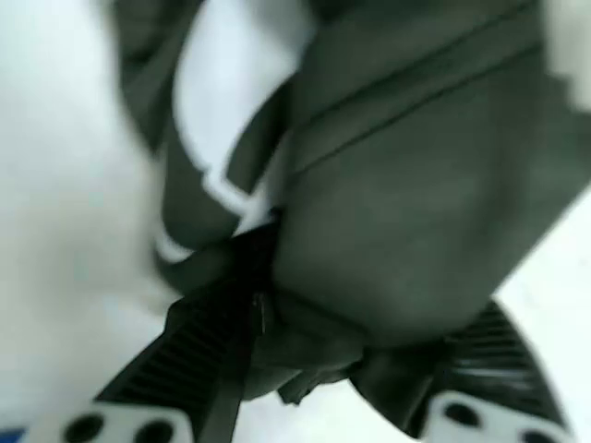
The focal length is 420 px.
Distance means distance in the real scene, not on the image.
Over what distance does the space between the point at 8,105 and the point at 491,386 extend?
14.4 centimetres

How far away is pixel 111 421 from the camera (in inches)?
2.80

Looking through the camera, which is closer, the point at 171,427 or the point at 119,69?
the point at 171,427

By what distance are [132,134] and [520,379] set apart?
0.381ft

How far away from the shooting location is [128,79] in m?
0.118

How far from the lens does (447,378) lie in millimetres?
82

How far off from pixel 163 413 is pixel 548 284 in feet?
0.433

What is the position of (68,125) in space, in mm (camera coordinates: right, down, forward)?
(-67, -28, 124)

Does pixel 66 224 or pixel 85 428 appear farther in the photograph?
pixel 66 224

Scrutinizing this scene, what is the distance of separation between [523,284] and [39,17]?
17.0 cm

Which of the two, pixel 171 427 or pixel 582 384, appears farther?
pixel 582 384

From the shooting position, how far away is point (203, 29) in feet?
0.363

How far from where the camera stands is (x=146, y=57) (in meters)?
0.115

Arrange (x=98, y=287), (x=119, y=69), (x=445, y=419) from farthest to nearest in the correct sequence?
(x=98, y=287) → (x=119, y=69) → (x=445, y=419)

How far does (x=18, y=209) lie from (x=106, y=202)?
0.095 feet

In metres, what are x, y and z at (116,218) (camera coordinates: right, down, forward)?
(-0.057, -0.001, 0.135)

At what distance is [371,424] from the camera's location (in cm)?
16.6

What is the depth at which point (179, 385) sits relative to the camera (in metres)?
0.085

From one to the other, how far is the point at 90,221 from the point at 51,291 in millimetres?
32

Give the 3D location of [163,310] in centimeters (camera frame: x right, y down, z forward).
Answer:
(-4.6, 3.2, 14.7)

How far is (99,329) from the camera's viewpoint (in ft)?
0.495

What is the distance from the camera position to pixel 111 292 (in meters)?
0.145

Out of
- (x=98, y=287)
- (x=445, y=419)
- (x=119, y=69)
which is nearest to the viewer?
(x=445, y=419)
